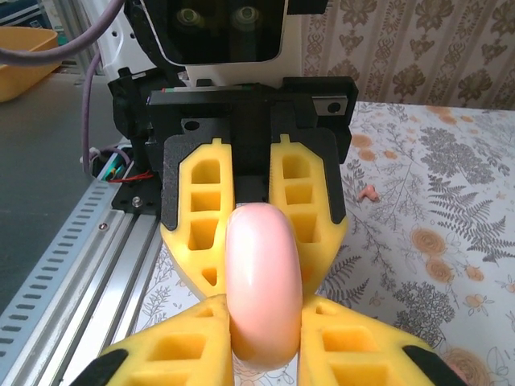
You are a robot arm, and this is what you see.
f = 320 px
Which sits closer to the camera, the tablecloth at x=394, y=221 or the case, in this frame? The case.
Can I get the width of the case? 1.9 centimeters.
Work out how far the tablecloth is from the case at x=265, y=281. 37.4 centimeters.
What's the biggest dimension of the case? 4.3 centimeters.
